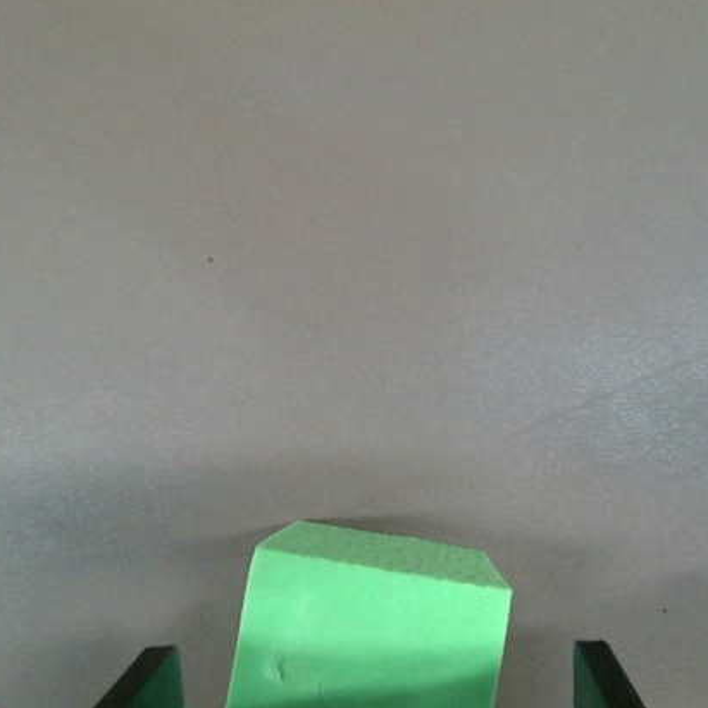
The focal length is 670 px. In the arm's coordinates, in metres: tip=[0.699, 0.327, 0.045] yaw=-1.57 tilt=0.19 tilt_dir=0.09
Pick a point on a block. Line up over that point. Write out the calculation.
Block: at (366, 674)
Where the gripper would land: (380, 651)
Offset right in the picture ≈ -0.002 m
Offset up in the picture ≈ 0.001 m
Picture right, in the arm's axes = (cos(yaw), sin(yaw)) = (cos(-1.57), sin(-1.57)) = (0.001, -1.000)
Picture up, in the arm's axes = (-sin(yaw), cos(yaw)) = (1.000, 0.001)
Move = offset right × picture right + offset up × picture up = -0.002 × (0.001, -1.000) + 0.001 × (1.000, 0.001) = (0.001, 0.002) m
Goal = tip + move = (0.699, 0.327) + (0.001, 0.002) = (0.700, 0.329) m
Length of the move = √(0.001² + 0.002²) = 0.002 m
Lined up already (within 0.02 m)? 0.002 < 0.02, so yes
